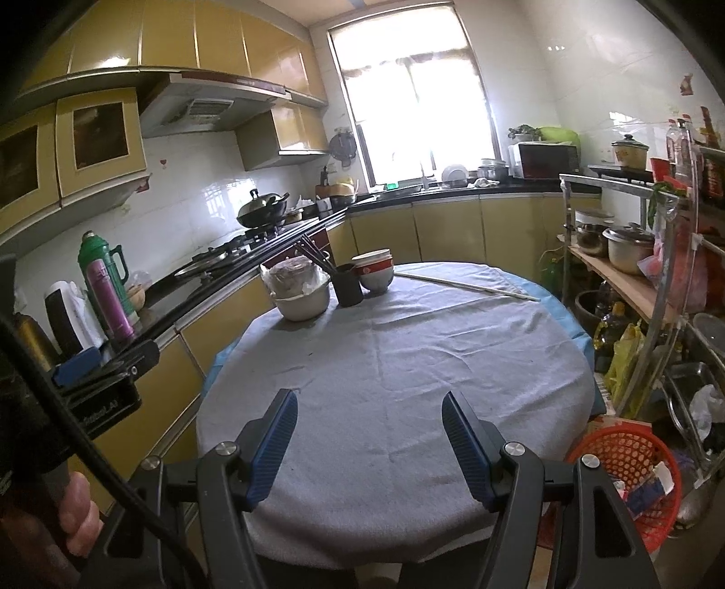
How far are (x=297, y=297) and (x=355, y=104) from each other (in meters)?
2.09

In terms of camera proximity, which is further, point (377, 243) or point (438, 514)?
point (377, 243)

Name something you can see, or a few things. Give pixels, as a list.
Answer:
- metal shelf rack [670, 281]
- red mesh trash basket [630, 476]

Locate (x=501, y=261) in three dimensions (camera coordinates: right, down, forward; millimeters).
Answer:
(864, -373, 1612)

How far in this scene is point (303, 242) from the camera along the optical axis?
0.75 meters

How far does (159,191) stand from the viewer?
3.251ft

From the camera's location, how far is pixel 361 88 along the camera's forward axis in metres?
1.74

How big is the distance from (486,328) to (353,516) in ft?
1.41

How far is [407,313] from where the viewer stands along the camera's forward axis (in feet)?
2.18

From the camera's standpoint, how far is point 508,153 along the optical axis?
1.61 metres

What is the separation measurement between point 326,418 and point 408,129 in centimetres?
227.6

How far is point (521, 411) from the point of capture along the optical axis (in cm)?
33.7

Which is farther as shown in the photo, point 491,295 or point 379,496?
point 491,295

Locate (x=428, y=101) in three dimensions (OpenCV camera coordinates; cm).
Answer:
(49.5, -174.6, 168.4)

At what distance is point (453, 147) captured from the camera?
6.086ft

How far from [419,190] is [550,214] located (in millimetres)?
896

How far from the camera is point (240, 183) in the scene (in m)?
1.56

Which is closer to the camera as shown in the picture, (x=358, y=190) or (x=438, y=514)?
(x=438, y=514)
